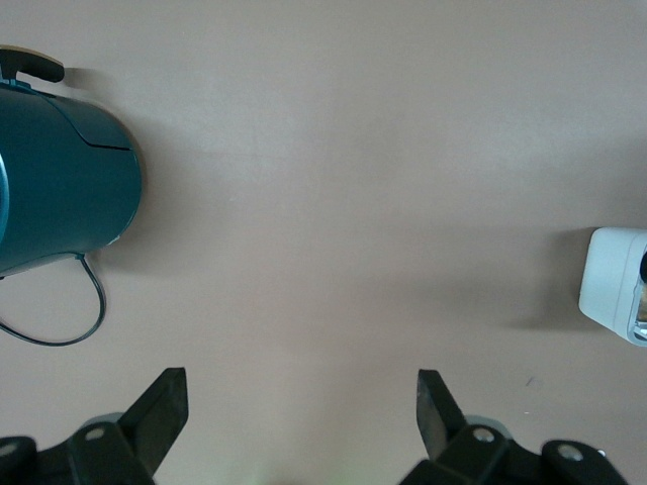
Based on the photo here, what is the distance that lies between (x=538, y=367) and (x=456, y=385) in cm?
13.7

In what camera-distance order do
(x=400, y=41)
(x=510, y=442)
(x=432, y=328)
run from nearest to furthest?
(x=510, y=442)
(x=400, y=41)
(x=432, y=328)

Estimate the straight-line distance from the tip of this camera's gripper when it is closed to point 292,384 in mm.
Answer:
523

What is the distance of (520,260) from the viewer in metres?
0.612

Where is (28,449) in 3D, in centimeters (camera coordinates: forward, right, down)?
(9.8, -7.5, 5.1)

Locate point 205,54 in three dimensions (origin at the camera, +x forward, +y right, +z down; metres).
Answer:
(0.571, -0.177, -0.283)

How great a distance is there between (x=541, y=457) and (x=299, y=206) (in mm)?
527

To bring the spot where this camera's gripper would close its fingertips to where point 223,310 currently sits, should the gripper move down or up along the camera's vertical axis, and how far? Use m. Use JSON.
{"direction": "down", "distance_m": 0.042}

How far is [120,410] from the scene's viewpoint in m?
0.672

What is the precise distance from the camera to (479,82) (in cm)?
56.9

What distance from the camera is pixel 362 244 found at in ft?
2.013

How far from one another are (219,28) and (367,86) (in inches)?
9.04

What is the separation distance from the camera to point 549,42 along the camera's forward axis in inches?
21.96

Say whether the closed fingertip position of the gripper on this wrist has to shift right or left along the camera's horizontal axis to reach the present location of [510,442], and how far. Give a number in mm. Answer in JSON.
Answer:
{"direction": "right", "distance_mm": 61}

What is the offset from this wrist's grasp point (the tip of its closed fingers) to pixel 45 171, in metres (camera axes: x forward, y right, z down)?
(0.249, -0.288, -0.143)

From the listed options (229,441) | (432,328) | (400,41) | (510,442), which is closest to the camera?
(510,442)

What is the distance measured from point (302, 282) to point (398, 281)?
0.501 feet

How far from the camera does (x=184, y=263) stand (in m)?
0.625

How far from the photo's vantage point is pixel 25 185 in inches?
15.16

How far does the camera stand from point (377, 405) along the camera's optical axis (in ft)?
2.166

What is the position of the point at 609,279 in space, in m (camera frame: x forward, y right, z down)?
(0.543, 0.395, 0.046)

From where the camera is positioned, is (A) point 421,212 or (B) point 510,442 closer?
(B) point 510,442

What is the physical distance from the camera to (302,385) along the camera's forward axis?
657 mm

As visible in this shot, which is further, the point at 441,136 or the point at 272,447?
the point at 272,447

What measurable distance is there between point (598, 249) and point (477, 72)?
314 millimetres

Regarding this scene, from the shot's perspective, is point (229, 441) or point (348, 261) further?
point (229, 441)

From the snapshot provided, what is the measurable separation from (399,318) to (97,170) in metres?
0.484
